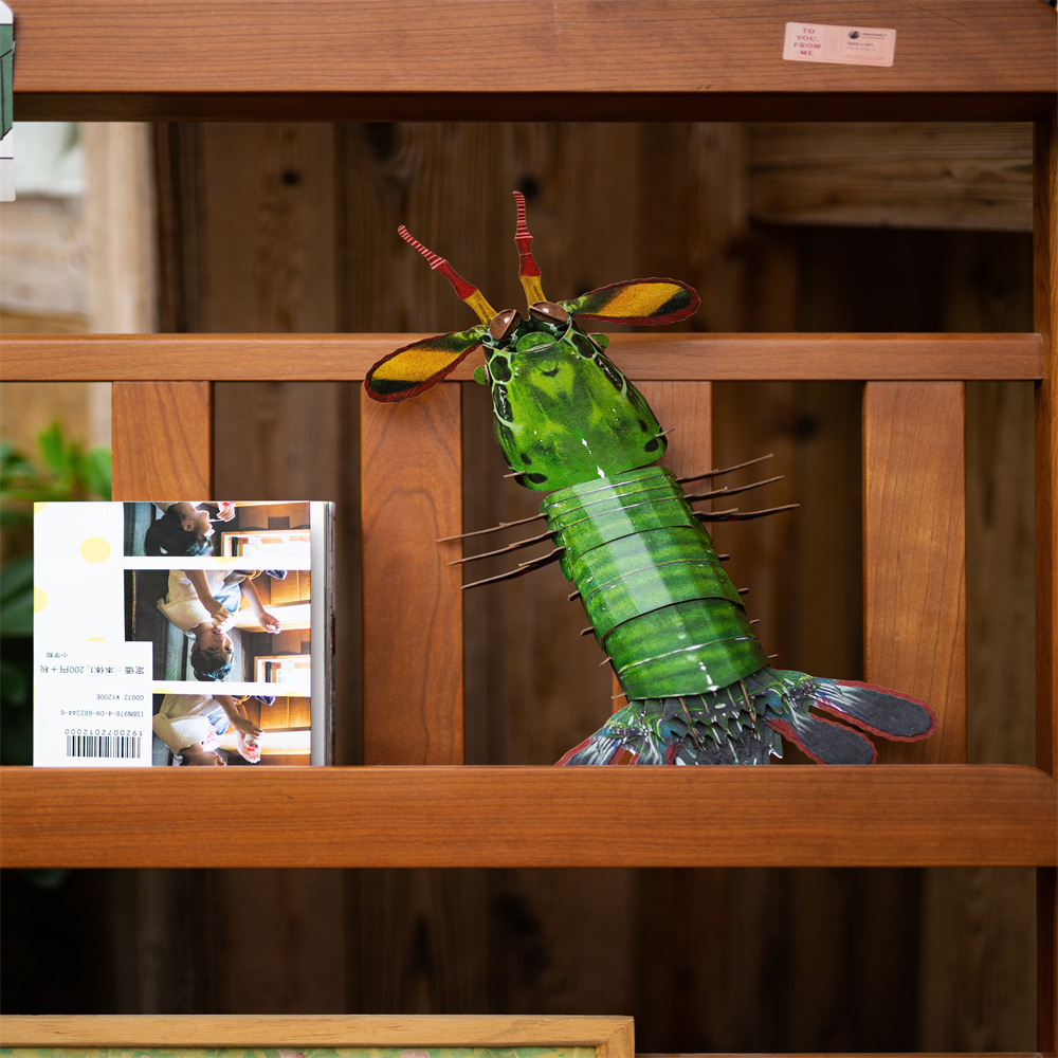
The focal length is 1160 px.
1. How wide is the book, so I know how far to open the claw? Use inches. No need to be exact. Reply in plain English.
About 5 inches.
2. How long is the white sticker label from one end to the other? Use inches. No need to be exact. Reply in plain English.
Somewhere around 2 inches.
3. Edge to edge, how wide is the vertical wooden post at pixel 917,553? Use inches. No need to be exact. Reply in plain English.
That'd be about 2 inches.
